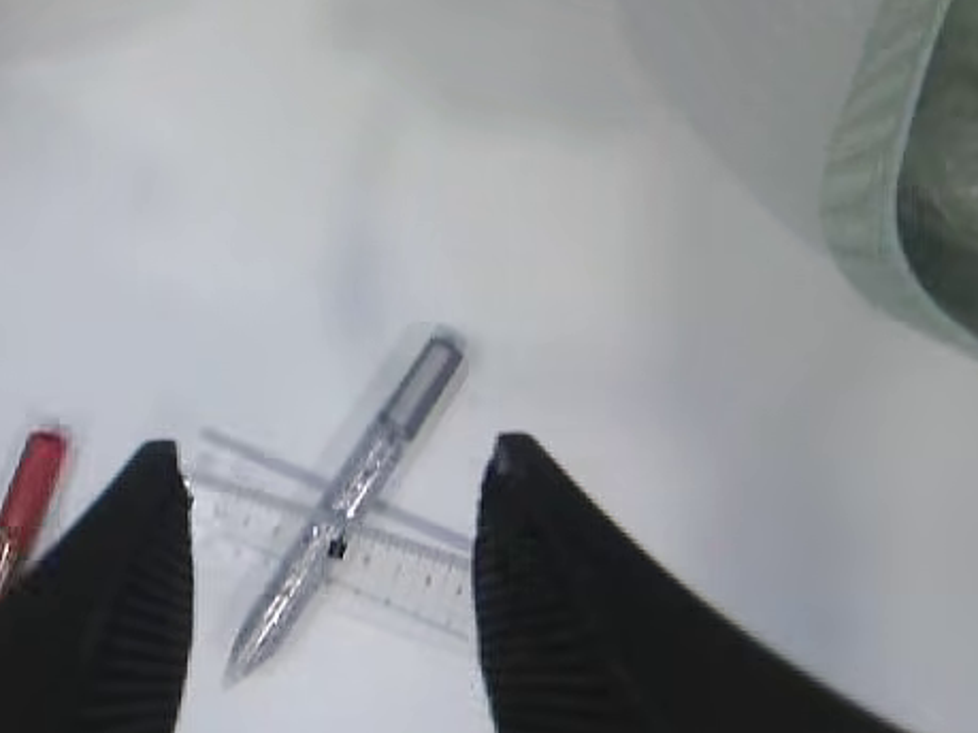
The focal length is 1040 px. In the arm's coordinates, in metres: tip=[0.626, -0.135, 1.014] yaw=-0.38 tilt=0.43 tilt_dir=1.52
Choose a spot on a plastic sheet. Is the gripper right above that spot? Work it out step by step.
Plastic sheet: pixel (959, 214)
Where the gripper would land: (414, 314)
Offset right in the picture ≈ 0.161 m
Offset up in the picture ≈ 0.031 m
Picture right, in the arm's axes = (cos(yaw), sin(yaw)) = (cos(-0.38), sin(-0.38)) = (0.929, -0.371)
Picture up, in the arm's axes = (-sin(yaw), cos(yaw)) = (0.371, 0.929)
Move = offset right * picture right + offset up * picture up = 0.161 * (0.929, -0.371) + 0.031 * (0.371, 0.929) = (0.161, -0.031) m
New position = tip + move = (0.626, -0.135) + (0.161, -0.031) = (0.787, -0.166) m
Distance to move = sqrt(0.161^2 + (-0.031)^2) = 0.164 m
Lined up (within 0.02 m)? 0.164 >= 0.02, so no
